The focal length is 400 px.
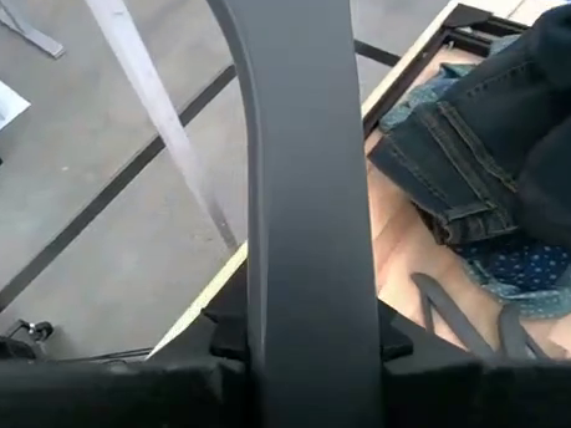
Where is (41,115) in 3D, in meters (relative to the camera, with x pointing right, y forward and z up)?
(-1.219, 1.900, 0.494)

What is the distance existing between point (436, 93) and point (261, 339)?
2.069 feet

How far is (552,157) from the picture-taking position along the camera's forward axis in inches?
16.40

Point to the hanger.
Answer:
(453, 314)

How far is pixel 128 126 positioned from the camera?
179.7 cm

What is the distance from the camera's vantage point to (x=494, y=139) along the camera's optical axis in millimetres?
490

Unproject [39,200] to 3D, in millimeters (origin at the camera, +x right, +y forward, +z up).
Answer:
(-1065, 1646, 57)

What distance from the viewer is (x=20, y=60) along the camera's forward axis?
2.130 m

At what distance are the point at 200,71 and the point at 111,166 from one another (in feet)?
2.096

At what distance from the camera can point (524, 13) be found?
2.371 ft

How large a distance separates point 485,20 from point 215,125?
123.8cm

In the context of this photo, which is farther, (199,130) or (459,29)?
(199,130)

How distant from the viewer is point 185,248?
4.805 feet

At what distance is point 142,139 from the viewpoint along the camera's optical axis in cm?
174.8

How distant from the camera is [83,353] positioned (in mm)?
1308

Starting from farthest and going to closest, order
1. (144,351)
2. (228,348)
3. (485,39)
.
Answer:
(144,351)
(485,39)
(228,348)

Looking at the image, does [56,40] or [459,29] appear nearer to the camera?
[459,29]

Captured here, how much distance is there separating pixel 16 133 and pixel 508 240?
2129 millimetres
